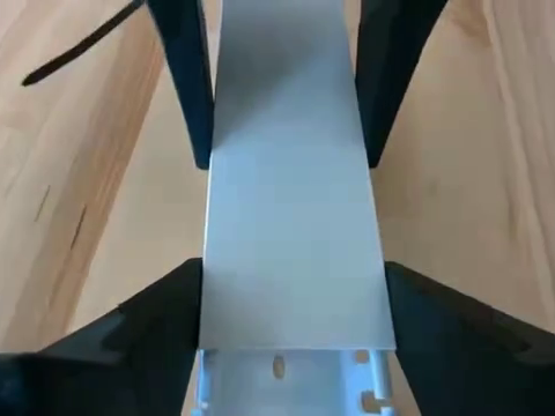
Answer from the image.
The long white strip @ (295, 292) is at a depth of four inches.
